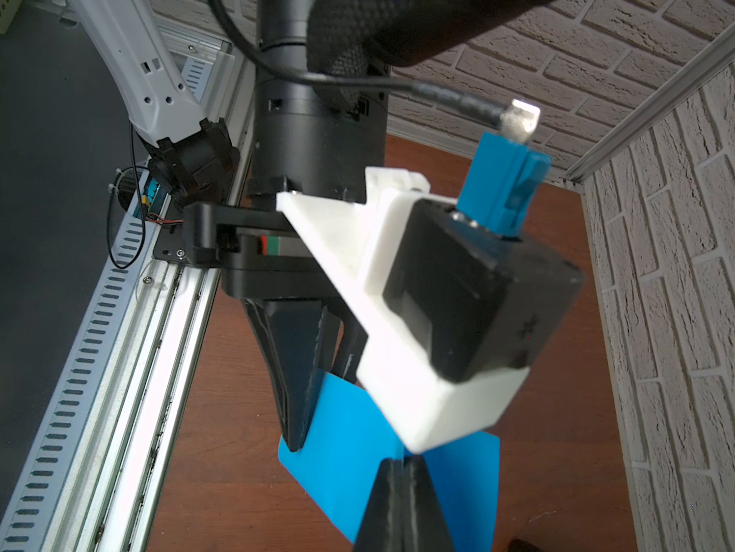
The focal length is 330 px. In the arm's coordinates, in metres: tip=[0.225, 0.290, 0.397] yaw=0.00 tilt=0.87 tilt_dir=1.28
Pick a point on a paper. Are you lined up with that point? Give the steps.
Paper: pixel (324, 460)
Spot straight below the gripper: (372, 462)
Offset right in the picture ≈ -0.016 m
Offset up in the picture ≈ -0.001 m
Picture right, in the arm's axes = (cos(yaw), sin(yaw)) = (cos(0.00), sin(0.00)) = (1.000, 0.000)
Picture up, in the arm's axes = (-sin(yaw), cos(yaw)) = (0.000, 1.000)
Move = offset right × picture right + offset up × picture up = -0.016 × (1.000, 0.000) + (-0.001) × (0.000, 1.000) = (-0.016, -0.001) m
Target = tip + move = (0.225, 0.290) + (-0.016, -0.001) = (0.209, 0.289) m
Distance to move = √((-0.016)² + (-0.001)²) = 0.016 m
Lined up (within 0.02 m)? 0.016 < 0.02, so yes
